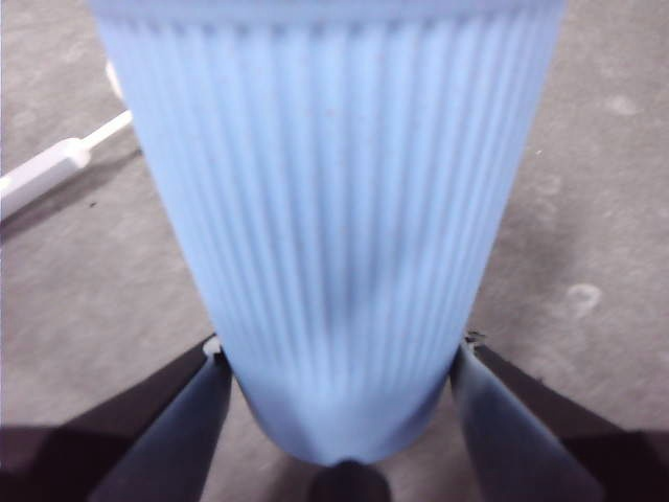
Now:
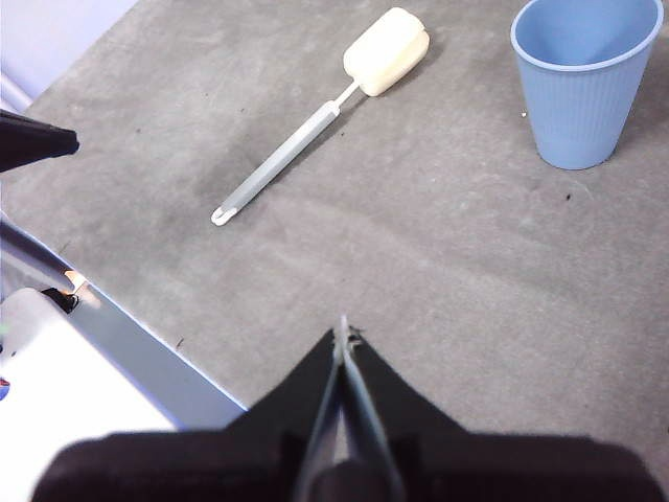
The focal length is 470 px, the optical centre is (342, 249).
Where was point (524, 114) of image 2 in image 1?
hidden
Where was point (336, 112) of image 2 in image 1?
[80, 160]
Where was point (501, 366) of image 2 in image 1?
out of view
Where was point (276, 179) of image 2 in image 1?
out of view
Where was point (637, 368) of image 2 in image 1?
out of view
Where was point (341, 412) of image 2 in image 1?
on the gripper
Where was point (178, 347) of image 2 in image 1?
out of view
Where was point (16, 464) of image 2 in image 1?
out of view
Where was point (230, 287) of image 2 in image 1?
out of view
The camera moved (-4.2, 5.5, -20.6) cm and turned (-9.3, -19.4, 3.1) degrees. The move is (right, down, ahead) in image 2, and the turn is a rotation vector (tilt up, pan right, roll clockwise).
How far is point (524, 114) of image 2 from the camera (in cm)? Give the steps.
Same point in image 1: hidden, so can't triangulate
Depth by eye ≈ 39.7 cm
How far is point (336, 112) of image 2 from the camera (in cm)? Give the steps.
Same point in image 1: (80, 160)
Lens distortion: small
Without the rotation = (80, 160) rotated by (9.3, 19.4, -3.1) degrees = (250, 102)
Parallax in x = 250 - 336 = -86 px
Pixels from centre = 250 - 342 = -92 px
Depth = (focal length * move right - pixels from centre * move ahead) / parallax = (470 * (-4.2) - (-92) * (-20.6)) / (-86) = (-1974 - 1895.2) / (-86) = -3869.2 / (-86) = 45.0 cm
